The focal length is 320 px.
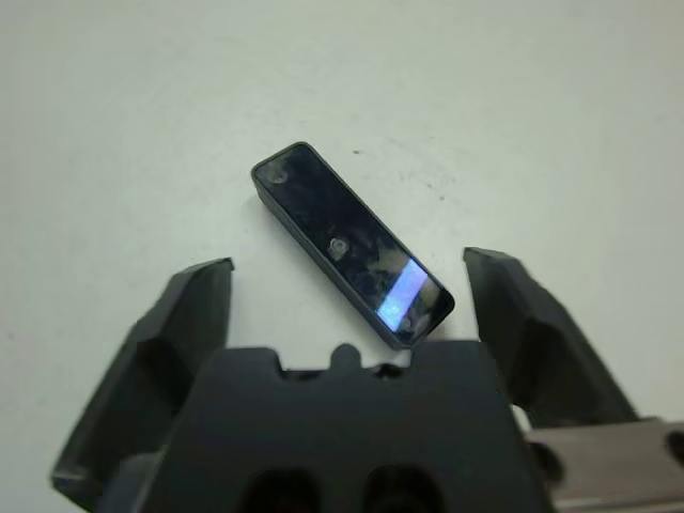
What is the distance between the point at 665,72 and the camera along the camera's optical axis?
21.2 cm

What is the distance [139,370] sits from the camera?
0.071m

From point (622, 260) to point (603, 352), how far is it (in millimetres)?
49

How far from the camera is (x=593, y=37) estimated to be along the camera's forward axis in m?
0.211

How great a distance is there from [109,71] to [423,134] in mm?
154

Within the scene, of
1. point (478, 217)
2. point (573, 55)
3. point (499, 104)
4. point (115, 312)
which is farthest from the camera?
point (573, 55)

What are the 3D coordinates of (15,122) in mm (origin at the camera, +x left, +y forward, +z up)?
(149, 133, 67)

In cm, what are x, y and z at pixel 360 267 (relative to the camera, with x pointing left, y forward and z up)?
(-0.3, 11.2, 0.2)

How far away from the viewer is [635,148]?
0.586 feet

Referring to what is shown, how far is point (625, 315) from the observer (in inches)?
5.50

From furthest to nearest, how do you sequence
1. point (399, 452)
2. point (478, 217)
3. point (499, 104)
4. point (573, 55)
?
point (573, 55), point (499, 104), point (478, 217), point (399, 452)

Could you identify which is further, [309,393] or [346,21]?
[346,21]

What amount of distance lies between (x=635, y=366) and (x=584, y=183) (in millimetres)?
91

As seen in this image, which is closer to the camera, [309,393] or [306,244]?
[309,393]

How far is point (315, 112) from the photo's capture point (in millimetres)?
155

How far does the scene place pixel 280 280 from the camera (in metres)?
0.124

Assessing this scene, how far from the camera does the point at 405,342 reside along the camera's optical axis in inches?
4.18

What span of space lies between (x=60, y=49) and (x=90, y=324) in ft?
0.472

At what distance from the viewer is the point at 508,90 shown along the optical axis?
18.0 centimetres

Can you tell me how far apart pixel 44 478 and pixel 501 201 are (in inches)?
7.97

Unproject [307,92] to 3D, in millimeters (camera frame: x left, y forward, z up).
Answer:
(23, 159, 91)

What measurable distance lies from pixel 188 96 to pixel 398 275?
130mm

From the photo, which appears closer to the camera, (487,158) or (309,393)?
(309,393)
